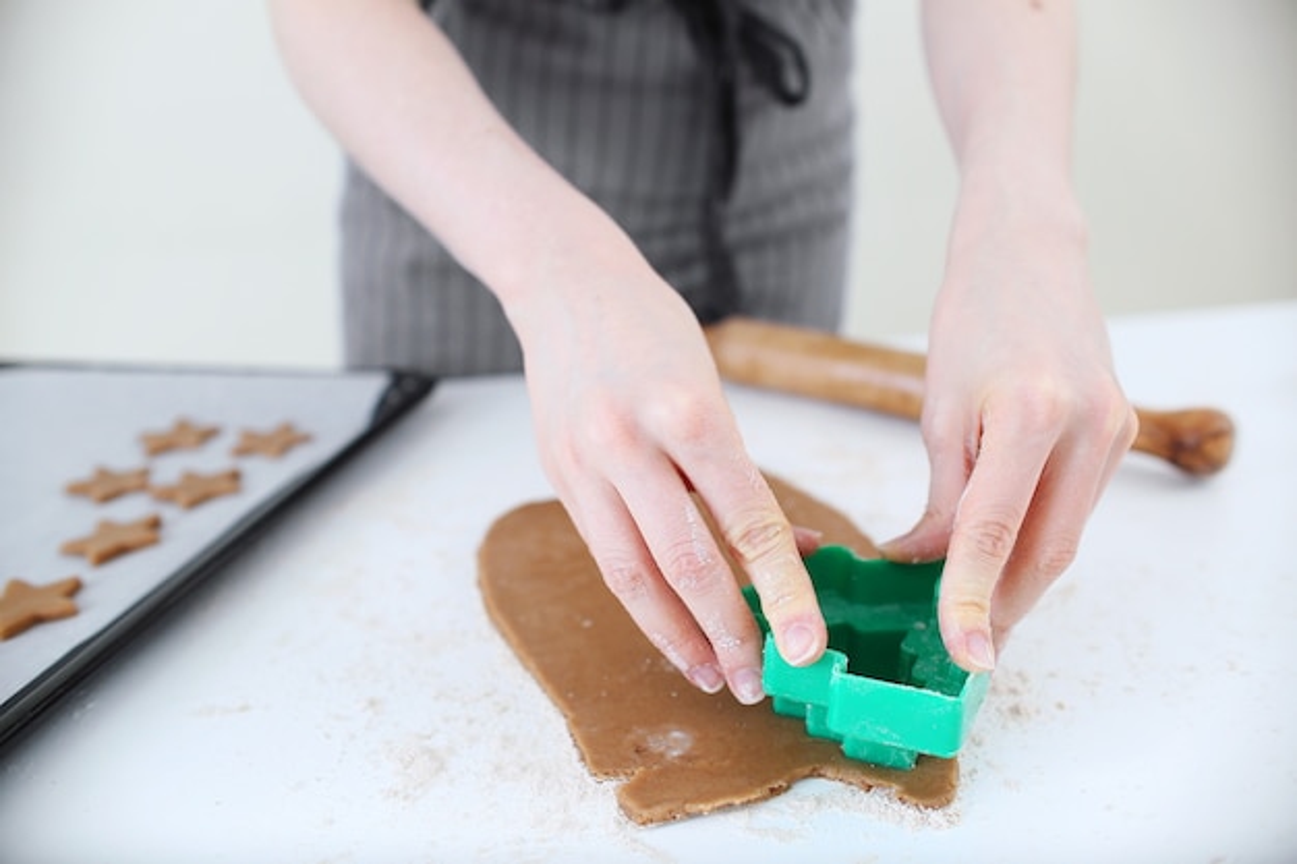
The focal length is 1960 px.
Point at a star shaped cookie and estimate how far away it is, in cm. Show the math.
Pixel: (114, 539)
Endpoints: (65, 554), (160, 525)
Apparent size = √((160 - 65)² + (554 - 525)²) = 99 px
Real size ≈ 4.2 cm
Depth = focal length · real size / apparent size = 1960 · 4.2 / 99 = 83.2 cm
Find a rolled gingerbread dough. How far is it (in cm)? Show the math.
Pixel: (649, 693)
Endpoints: (479, 568), (943, 804)
Apparent size = √((943 - 479)² + (804 - 568)²) = 521 px
Real size ≈ 19.1 cm
Depth = focal length · real size / apparent size = 1960 · 19.1 / 521 = 71.9 cm
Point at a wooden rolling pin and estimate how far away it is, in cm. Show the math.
Pixel: (906, 384)
Endpoints: (707, 338), (1229, 446)
Apparent size = √((1229 - 707)² + (446 - 338)²) = 533 px
Real size ≈ 26.7 cm
Depth = focal length · real size / apparent size = 1960 · 26.7 / 533 = 98.2 cm
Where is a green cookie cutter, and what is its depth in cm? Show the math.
Pixel: (877, 664)
Endpoints: (813, 554), (929, 755)
Apparent size = √((929 - 813)² + (755 - 554)²) = 232 px
Real size ≈ 8.2 cm
Depth = focal length · real size / apparent size = 1960 · 8.2 / 232 = 69.3 cm
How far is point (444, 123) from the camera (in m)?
0.781
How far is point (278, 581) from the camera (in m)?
0.825
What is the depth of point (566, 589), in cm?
80.1
